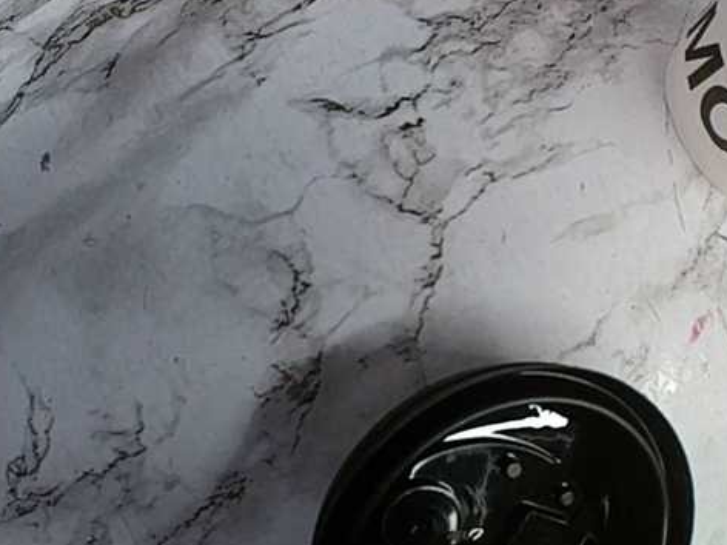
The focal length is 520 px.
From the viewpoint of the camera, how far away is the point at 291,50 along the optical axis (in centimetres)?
13.1

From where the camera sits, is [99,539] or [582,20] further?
[582,20]

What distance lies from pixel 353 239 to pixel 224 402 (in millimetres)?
50

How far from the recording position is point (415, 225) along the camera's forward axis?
0.127m

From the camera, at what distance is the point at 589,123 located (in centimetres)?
13.5

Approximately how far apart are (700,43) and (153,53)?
15.1 centimetres

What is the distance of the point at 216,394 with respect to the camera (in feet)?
0.391

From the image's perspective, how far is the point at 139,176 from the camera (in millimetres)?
124

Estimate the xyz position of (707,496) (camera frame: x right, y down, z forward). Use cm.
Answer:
(10.7, 6.5, 12.5)

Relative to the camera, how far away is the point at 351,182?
128 mm

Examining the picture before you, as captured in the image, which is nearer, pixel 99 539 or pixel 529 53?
pixel 99 539

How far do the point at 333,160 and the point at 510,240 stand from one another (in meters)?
0.049

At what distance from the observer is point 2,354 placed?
0.379 ft

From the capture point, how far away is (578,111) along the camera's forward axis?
0.444 ft

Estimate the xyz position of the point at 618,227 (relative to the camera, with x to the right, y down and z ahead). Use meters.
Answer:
(0.070, -0.014, 0.132)

